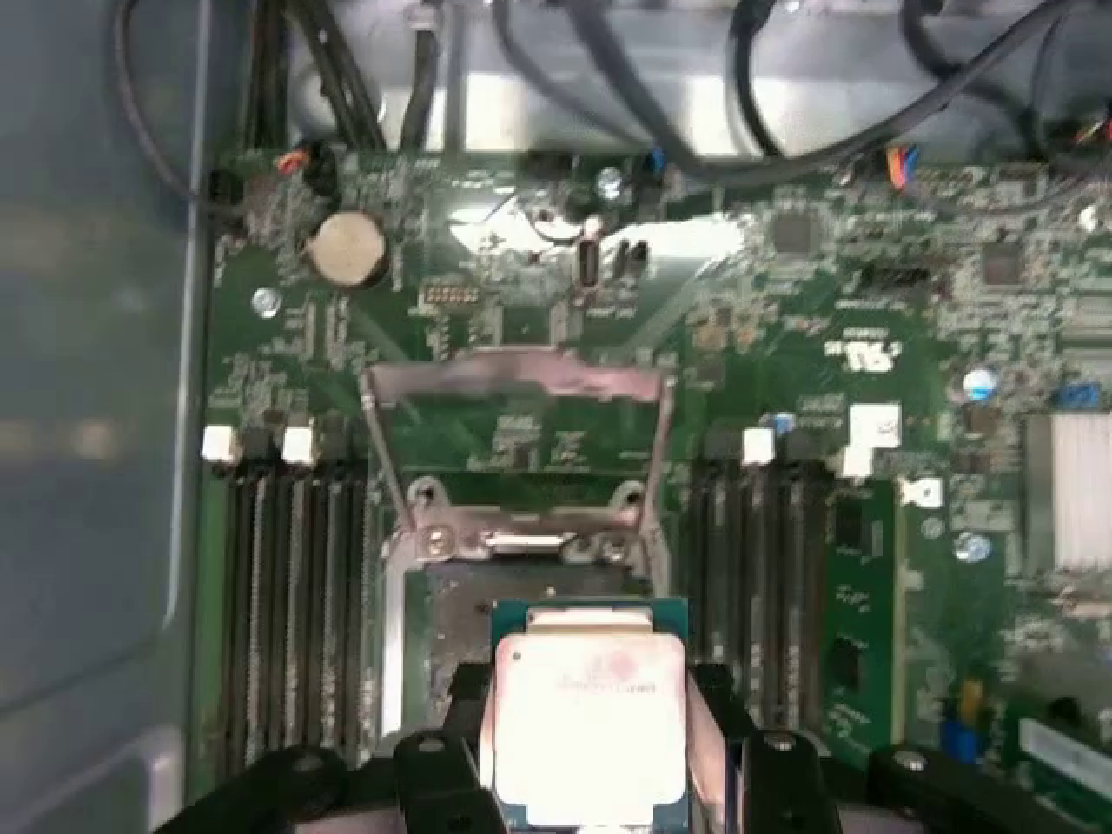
Can I get the width of the coin battery?
=> ~0.022 meters
what depth is the coin battery at
=> ~0.186 meters
depth from camera for the cpu cover
=> ~0.188 meters
